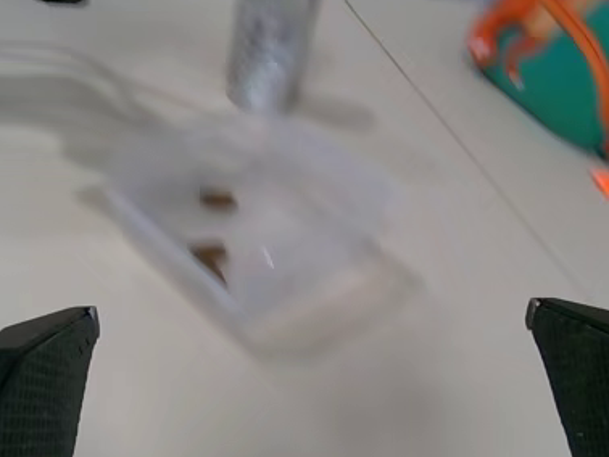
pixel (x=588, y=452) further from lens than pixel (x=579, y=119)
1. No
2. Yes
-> 1
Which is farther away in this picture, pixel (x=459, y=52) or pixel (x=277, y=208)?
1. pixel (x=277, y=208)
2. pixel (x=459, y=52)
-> 2
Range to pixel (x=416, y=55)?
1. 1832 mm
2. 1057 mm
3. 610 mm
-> 3
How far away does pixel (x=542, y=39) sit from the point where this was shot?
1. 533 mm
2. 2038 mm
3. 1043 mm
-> 1
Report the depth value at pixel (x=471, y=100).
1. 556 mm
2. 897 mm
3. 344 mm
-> 1
